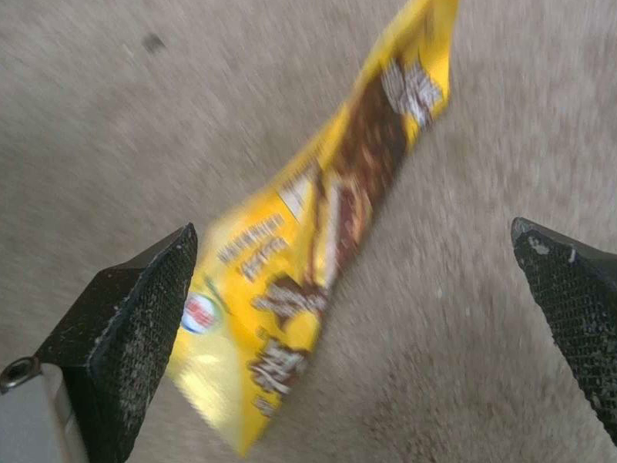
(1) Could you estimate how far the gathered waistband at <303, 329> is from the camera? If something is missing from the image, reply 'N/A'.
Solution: N/A
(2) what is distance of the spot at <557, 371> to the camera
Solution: 17.3 centimetres.
